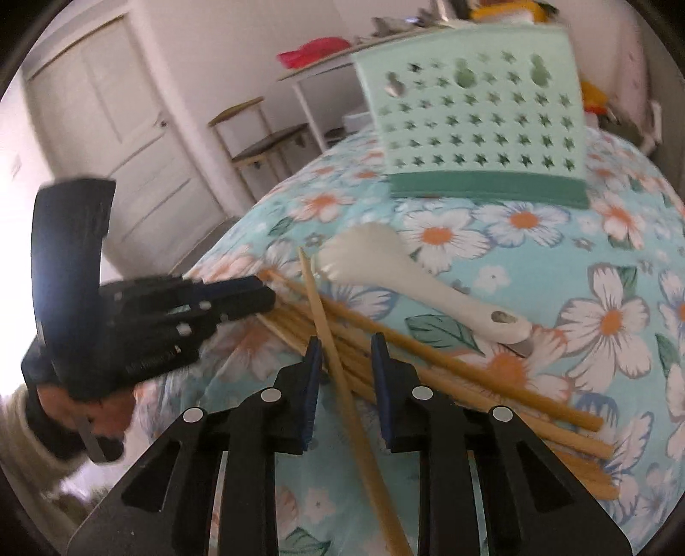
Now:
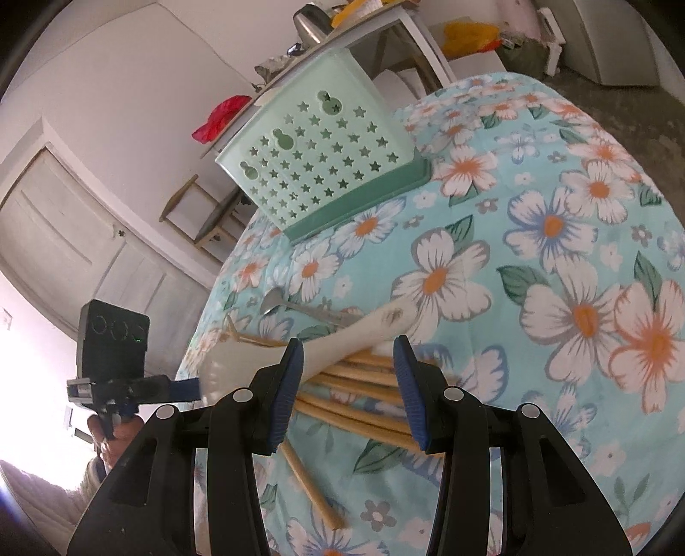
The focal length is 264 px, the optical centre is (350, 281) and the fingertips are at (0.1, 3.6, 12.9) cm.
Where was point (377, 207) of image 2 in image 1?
[534, 205]
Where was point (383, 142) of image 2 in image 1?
[570, 144]
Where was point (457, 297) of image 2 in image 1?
[630, 350]
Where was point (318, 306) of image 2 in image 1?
[447, 288]
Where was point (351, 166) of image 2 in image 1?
[523, 146]
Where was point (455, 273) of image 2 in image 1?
[627, 322]
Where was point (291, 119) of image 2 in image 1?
[485, 60]
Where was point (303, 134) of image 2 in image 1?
[491, 82]
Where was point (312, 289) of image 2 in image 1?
[438, 262]
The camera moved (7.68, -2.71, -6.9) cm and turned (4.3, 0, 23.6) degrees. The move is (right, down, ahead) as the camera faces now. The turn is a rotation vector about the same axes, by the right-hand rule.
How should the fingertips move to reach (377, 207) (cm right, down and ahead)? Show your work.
Match in image 1: (534, 205)
Lens distortion: too large to triangulate
Depth ≈ 22.2 cm
Right of the camera ≈ 2.4 cm
Down from the camera ≈ -6.4 cm
From the fingertips = (right, down, depth) - fingertips = (2.4, -6.4, 22.2) - (0.1, 3.6, 12.9) = (2.3, -10.0, 9.3) cm
Between the fingers? no
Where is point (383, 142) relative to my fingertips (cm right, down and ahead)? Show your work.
Match in image 1: (570, 144)
Lens distortion: too large to triangulate
Depth ≈ 19.2 cm
Right of the camera ≈ 2.7 cm
Down from the camera ≈ -11.3 cm
From the fingertips = (right, down, depth) - fingertips = (2.7, -11.3, 19.2) - (0.1, 3.6, 12.9) = (2.6, -14.9, 6.3) cm
Between the fingers? no
